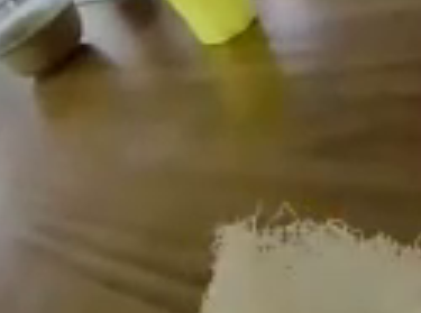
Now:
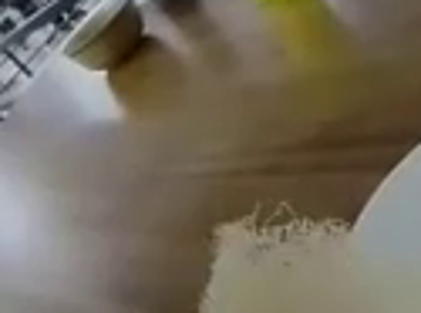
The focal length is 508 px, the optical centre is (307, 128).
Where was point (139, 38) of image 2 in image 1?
[76, 47]
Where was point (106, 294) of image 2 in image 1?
out of view
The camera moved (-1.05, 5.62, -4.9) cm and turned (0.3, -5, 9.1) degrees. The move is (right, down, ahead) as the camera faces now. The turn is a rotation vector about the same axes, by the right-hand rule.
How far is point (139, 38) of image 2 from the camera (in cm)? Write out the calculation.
Same point in image 1: (76, 47)
Lens distortion: too large to triangulate
Depth ≈ 58.3 cm
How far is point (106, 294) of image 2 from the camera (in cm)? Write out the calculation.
Same point in image 1: out of view, so can't triangulate
Depth ≈ 26.6 cm
